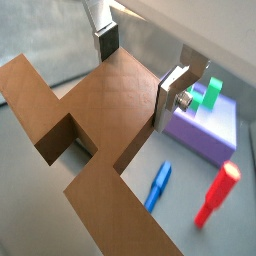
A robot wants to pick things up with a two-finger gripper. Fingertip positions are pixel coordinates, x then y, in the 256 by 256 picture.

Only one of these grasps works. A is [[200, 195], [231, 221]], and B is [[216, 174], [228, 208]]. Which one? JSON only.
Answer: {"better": "B", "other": "misses"}

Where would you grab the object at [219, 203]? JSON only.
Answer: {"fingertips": [[206, 176], [234, 204]]}

